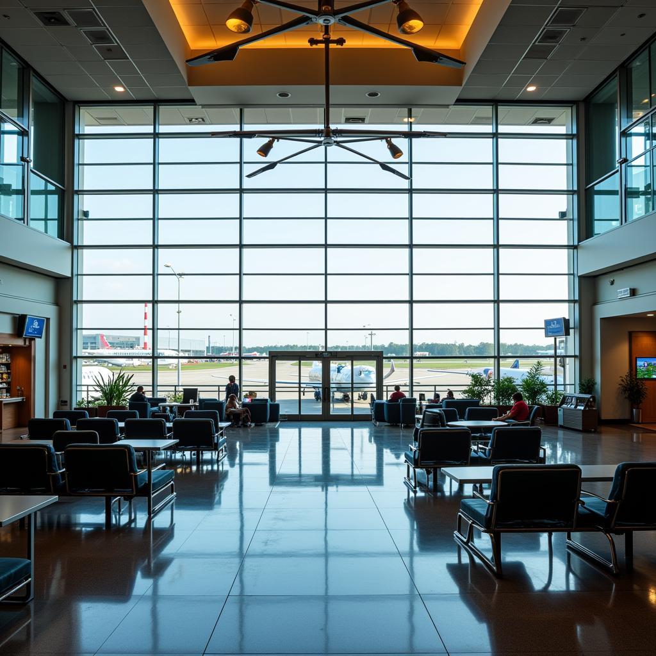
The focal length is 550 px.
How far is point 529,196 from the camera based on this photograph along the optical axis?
55.9ft

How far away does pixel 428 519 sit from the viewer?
20.1 feet

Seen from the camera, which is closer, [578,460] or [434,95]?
[578,460]

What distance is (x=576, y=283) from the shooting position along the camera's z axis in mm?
16797

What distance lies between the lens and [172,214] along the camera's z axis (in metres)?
16.8

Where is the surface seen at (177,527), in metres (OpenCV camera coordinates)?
(-1.60, 2.11, 5.85)

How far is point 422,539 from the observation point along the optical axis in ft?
17.8

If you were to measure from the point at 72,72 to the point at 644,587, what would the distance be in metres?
16.2

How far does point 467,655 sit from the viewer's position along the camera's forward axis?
3.26 metres

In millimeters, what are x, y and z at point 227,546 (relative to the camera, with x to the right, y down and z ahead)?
(-949, 2058, 5203)

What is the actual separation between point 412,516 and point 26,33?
520 inches

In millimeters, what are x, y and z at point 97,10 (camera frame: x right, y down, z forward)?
(-4765, -6550, 11414)

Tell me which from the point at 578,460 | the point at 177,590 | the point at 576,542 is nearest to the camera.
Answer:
the point at 177,590

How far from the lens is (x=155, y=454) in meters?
10.7

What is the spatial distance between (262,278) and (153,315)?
11.4 feet

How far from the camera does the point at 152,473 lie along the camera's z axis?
636 cm

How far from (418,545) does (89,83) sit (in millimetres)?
15132

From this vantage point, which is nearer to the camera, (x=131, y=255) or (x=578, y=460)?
(x=578, y=460)

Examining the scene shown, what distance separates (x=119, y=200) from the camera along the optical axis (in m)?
16.8

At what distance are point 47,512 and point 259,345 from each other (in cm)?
1068

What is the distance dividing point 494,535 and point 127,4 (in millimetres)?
11870

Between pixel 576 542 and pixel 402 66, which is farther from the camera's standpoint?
pixel 402 66

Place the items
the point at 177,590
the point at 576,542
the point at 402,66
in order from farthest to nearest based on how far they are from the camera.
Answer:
1. the point at 402,66
2. the point at 576,542
3. the point at 177,590
